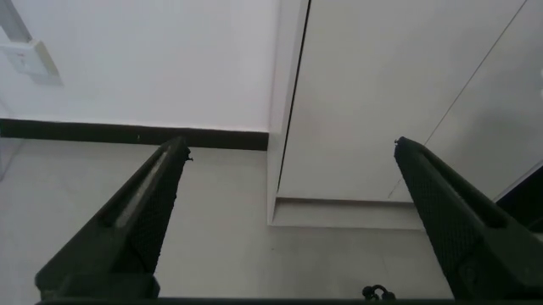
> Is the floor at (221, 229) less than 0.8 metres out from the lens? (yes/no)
yes
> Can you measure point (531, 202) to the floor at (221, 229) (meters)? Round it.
0.67 metres
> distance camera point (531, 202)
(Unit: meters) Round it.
0.59 metres
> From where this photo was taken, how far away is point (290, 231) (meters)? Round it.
0.58 metres
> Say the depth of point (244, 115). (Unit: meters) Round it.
0.65 metres
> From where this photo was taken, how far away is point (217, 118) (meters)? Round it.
0.66 metres
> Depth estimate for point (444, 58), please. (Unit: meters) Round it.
0.32 metres
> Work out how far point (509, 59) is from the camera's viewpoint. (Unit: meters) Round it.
0.32 metres
